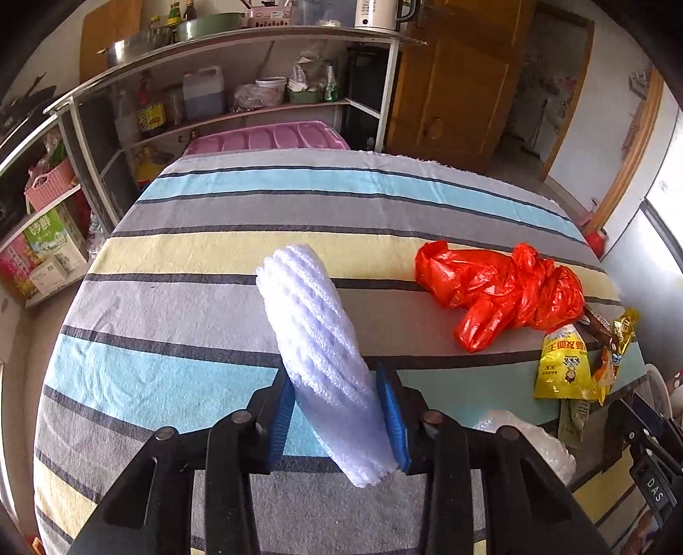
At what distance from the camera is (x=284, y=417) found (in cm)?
8.9

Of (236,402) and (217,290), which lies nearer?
(236,402)

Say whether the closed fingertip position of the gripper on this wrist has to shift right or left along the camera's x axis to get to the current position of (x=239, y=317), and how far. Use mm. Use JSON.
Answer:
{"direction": "left", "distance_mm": 57}

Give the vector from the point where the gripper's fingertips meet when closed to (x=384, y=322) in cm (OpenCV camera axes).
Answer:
(2.6, -2.1, 1.8)

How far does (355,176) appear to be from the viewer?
24.4cm

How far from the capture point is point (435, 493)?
0.05 meters

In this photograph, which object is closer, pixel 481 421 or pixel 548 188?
pixel 481 421

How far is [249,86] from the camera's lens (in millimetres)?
722

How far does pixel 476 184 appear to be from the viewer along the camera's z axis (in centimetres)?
27.0

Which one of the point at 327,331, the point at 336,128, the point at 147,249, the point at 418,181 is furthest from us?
the point at 336,128

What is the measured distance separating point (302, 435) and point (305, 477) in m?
0.02

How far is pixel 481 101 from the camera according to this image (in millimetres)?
896

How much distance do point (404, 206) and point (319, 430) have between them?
0.641 ft

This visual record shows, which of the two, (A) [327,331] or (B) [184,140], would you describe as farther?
(B) [184,140]

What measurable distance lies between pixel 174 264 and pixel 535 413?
0.27m

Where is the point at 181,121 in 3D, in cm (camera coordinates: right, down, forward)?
(-61.6, -69.4, 71.2)

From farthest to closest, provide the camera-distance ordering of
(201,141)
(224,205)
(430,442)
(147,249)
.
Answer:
(201,141) → (224,205) → (147,249) → (430,442)

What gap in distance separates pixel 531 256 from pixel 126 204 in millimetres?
1274

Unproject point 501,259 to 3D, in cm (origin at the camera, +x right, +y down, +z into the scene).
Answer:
(9.2, -2.2, 12.7)

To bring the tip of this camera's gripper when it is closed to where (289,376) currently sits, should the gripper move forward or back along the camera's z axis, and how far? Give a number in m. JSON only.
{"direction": "back", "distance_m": 0.022}

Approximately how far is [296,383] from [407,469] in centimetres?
5.8

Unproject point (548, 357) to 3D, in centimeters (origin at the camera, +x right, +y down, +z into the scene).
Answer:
(13.7, 3.9, 12.8)

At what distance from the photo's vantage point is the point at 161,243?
0.17m

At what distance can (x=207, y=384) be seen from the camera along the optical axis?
11.8 cm

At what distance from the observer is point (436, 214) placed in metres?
0.22

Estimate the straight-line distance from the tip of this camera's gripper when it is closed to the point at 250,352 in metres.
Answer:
0.05

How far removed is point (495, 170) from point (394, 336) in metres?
2.13
